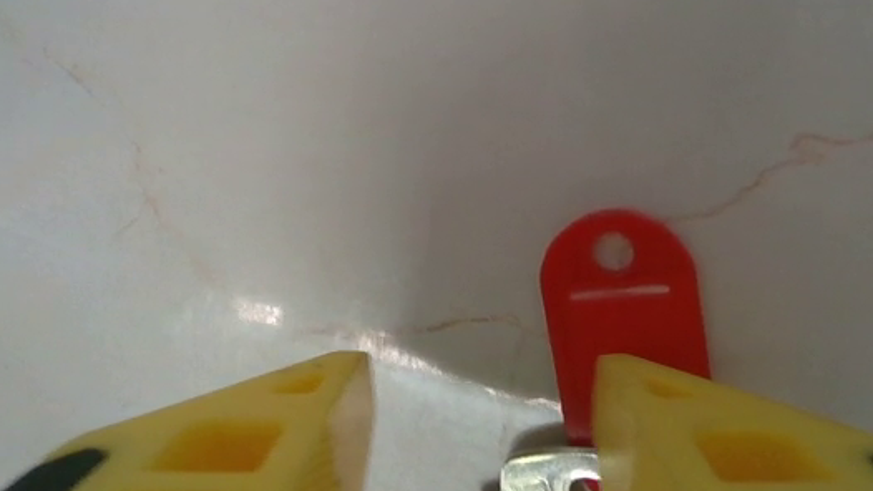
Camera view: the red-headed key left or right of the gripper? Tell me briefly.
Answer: right
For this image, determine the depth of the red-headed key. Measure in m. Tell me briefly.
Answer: Approximately 0.093 m.
